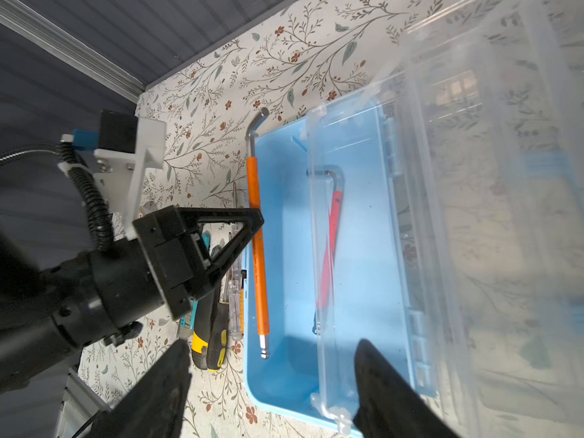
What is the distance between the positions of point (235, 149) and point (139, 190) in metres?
0.261

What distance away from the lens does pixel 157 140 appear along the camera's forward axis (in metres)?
0.182

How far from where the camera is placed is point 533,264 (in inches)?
8.34

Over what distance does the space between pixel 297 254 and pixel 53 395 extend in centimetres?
73.1

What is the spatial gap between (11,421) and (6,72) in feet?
2.366

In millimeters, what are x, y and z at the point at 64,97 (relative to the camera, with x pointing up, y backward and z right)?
(289, -570, -578)

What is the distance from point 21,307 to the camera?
12.0cm

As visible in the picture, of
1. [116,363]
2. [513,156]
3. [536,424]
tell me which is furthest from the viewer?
[116,363]

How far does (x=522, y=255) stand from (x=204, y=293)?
0.835 ft

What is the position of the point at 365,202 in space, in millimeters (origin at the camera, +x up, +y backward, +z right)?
(17, -285, 81)

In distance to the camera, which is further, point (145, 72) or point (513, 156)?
point (145, 72)

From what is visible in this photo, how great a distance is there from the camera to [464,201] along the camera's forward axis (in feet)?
0.794

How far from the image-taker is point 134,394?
0.064m

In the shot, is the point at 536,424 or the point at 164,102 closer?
the point at 536,424

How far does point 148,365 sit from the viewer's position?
0.427 m

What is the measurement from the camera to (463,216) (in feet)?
0.788

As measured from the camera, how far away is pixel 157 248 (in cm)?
14.6
